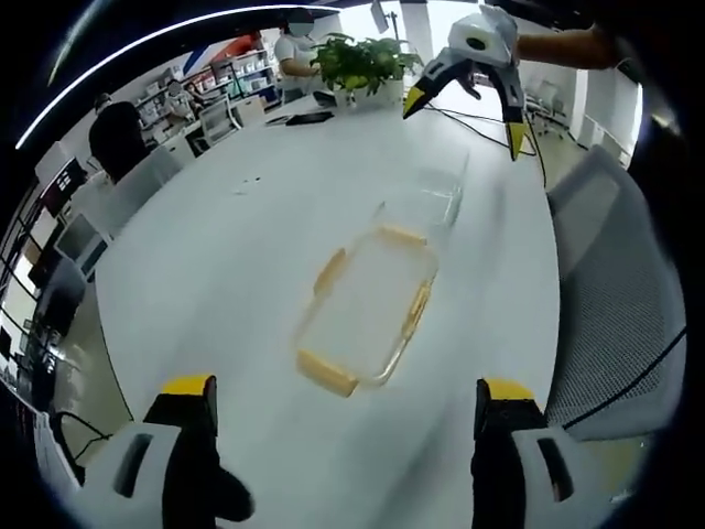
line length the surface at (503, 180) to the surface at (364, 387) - 16.8 inches
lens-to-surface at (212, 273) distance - 12.3 inches
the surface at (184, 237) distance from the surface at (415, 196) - 17.7 inches
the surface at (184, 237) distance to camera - 15.4 inches
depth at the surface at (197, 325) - 10.3 inches
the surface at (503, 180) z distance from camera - 13.7 inches
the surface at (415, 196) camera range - 13.4 inches
